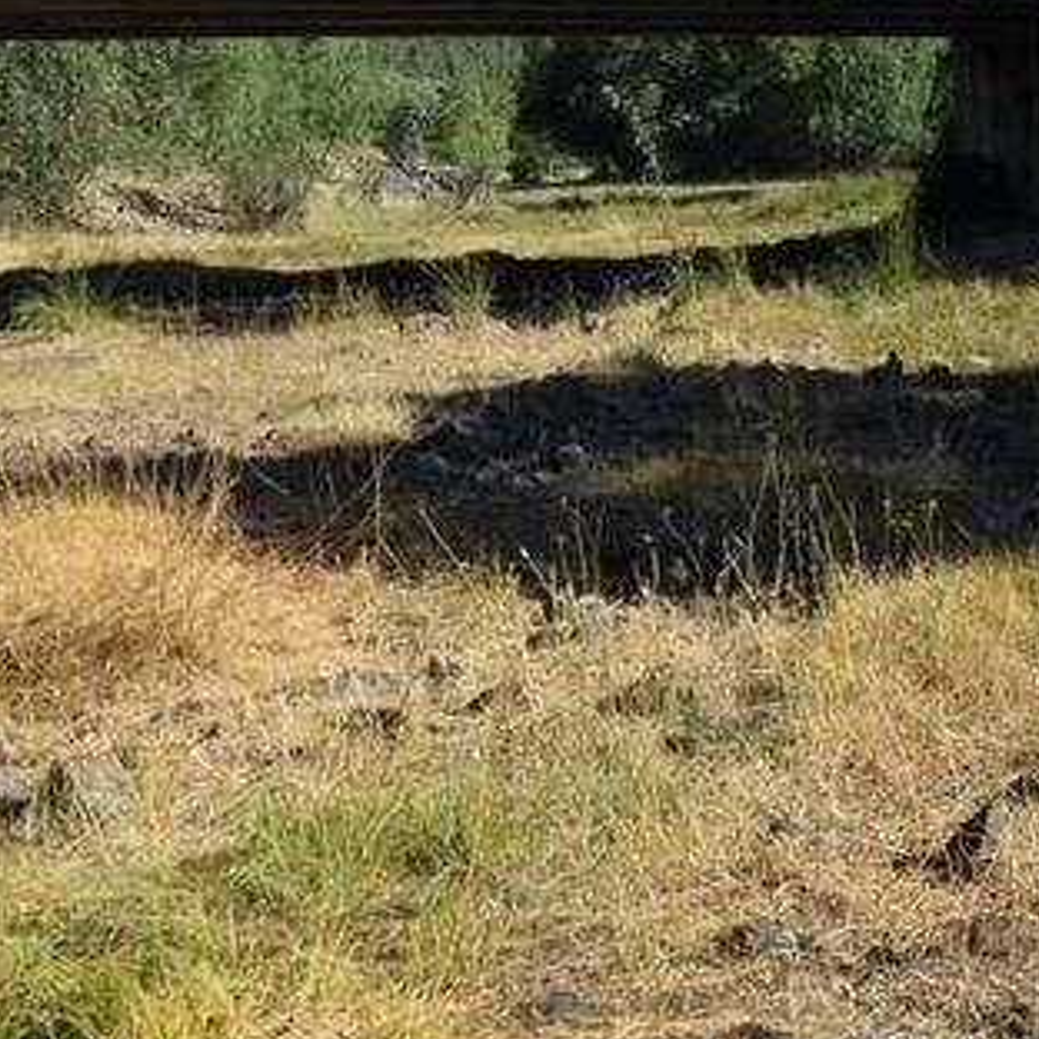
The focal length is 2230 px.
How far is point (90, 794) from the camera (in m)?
5.45
